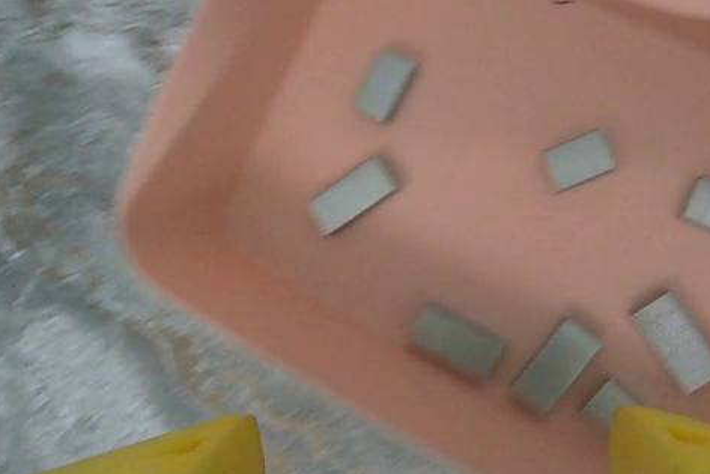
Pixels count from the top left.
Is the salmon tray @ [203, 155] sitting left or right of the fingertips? From what I can see, left.
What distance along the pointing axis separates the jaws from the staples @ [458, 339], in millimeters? Approx. 74 mm.
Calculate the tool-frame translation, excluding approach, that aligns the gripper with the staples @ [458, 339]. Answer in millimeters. Move 8 mm right and 37 mm down.
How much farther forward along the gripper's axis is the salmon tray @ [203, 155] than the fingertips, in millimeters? Roughly 95 mm ahead of the tips.
